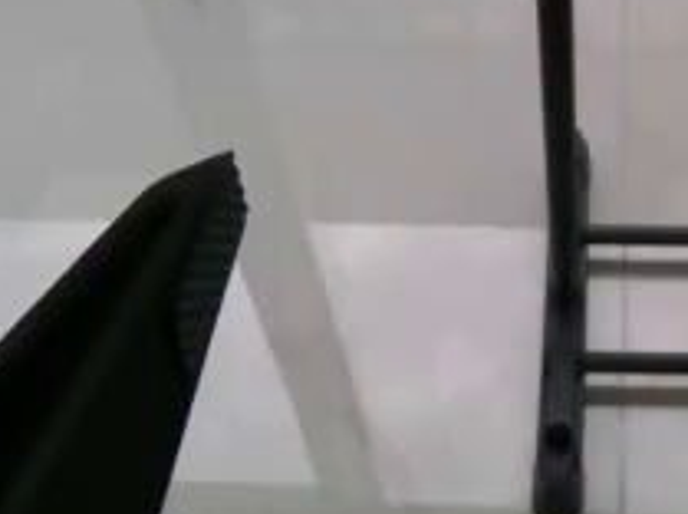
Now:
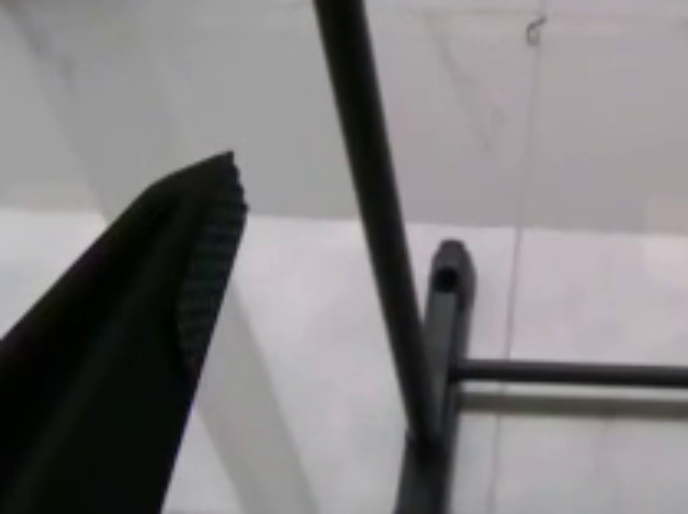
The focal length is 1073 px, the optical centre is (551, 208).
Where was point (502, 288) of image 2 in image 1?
[613, 171]
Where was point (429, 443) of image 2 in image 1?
[569, 292]
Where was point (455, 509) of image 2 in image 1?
[594, 350]
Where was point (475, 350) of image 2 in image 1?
[597, 219]
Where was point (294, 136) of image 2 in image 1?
[409, 51]
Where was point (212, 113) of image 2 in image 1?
[331, 33]
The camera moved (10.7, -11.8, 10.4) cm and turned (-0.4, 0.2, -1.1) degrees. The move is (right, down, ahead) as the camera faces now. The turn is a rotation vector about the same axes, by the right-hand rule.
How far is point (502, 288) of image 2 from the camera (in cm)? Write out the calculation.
In image 1: (613, 171)
Lens distortion: small
Corrected for the turn = (613, 171) rotated by (0.4, -0.2, 1.1) degrees = (610, 165)
Parallax in y = 165 − 288 = -123 px
Pixels from centre = 165 − 208 = -43 px
Depth = (focal length × move down − pixels from centre × move ahead) / parallax = (1073 × (-11.8) − (-43) × 10.4) / (-123) = (-12661.4 − (-447.2)) / (-123) = -12214.2 / (-123) = 99.3 cm
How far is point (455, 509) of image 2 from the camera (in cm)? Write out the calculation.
In image 1: (594, 350)
Lens distortion: small
Corrected for the turn = (594, 350) rotated by (0.4, -0.2, 1.1) degrees = (588, 343)
Parallax in y = 343 − 509 = -166 px
Pixels from centre = 343 − 208 = 135 px
Depth = (focal length × move down − pixels from centre × move ahead) / parallax = (1073 × (-11.8) − 135 × 10.4) / (-166) = (-12661.4 − 1404) / (-166) = -14065.4 / (-166) = 84.7 cm
